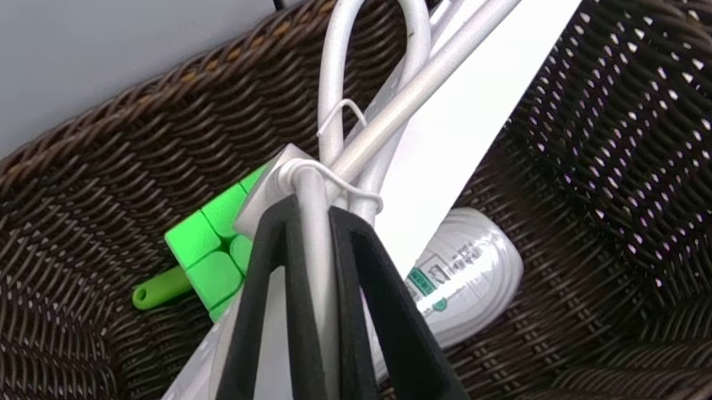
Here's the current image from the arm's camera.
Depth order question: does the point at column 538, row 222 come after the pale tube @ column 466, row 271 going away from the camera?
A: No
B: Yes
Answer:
B
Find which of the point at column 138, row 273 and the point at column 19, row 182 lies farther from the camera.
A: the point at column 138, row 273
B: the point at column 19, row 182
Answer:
A
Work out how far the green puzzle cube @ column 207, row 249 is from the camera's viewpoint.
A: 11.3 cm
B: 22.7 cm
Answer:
B
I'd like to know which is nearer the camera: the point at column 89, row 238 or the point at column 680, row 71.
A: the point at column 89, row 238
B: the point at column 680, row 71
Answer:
B
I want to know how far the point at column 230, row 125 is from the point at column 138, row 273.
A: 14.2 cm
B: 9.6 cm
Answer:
B
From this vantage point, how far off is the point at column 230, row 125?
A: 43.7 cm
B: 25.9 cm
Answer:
B
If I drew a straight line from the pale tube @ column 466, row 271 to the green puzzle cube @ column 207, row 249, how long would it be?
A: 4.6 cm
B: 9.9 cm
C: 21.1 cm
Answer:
B
